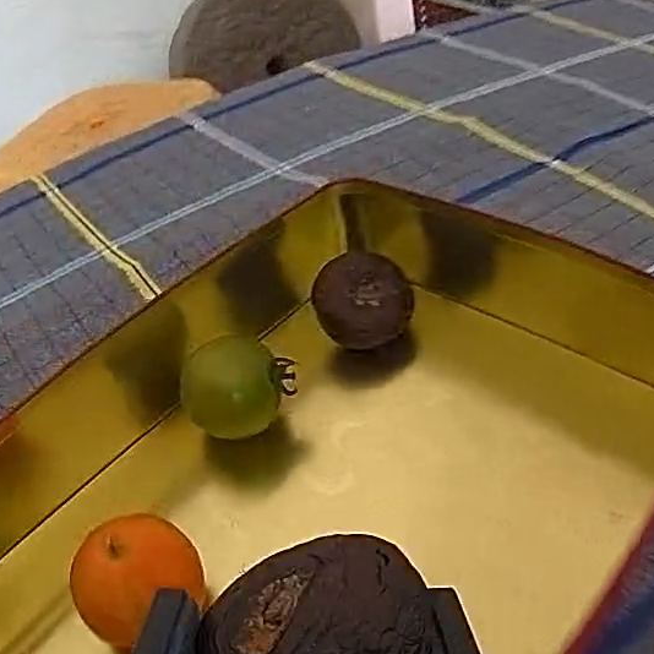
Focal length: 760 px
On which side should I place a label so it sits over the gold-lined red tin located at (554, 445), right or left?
right
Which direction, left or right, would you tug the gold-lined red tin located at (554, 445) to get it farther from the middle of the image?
right
